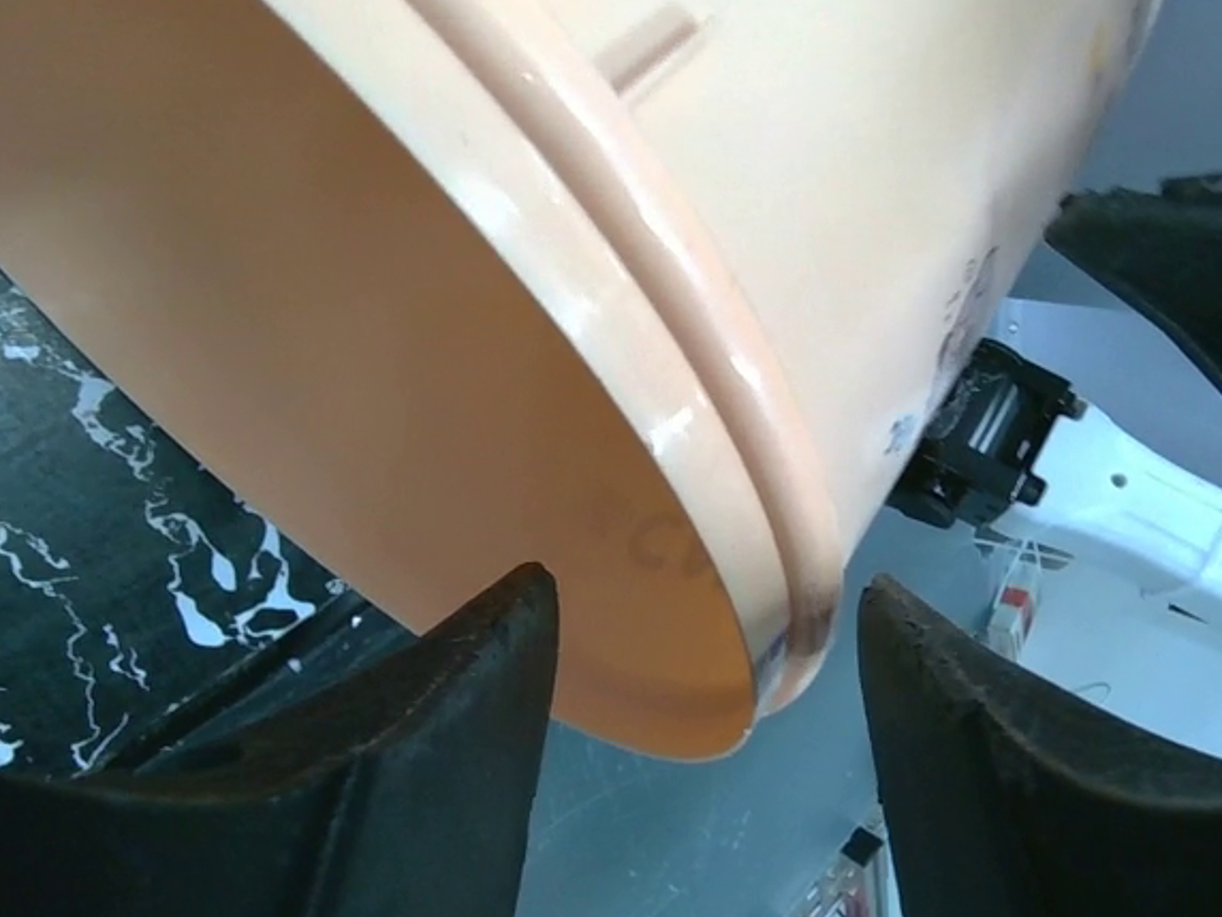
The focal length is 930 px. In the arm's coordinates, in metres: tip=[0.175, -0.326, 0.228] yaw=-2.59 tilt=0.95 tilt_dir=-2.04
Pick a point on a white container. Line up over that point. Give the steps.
White container: pixel (530, 240)
Going straight down, the gripper lands at: (246, 372)
Error right in the picture ≈ -0.040 m, after correcting for the viewing angle (in raw pixels, the point is right of the landing spot)
Error up in the picture ≈ 0.062 m
Picture right, in the arm's axes = (cos(yaw), sin(yaw)) = (cos(-2.59), sin(-2.59)) = (-0.852, -0.524)
Picture up, in the arm's axes = (-sin(yaw), cos(yaw)) = (0.524, -0.852)
Move = error right × picture right + error up × picture up = -0.040 × (-0.852, -0.524) + 0.062 × (0.524, -0.852) = (0.067, -0.032) m
Goal = tip + move = (0.175, -0.326) + (0.067, -0.032) = (0.242, -0.358) m
Distance to move = √(0.067² + (-0.032)²) = 0.074 m
Lined up already (within 0.02 m)? 0.074 ≥ 0.02, so no
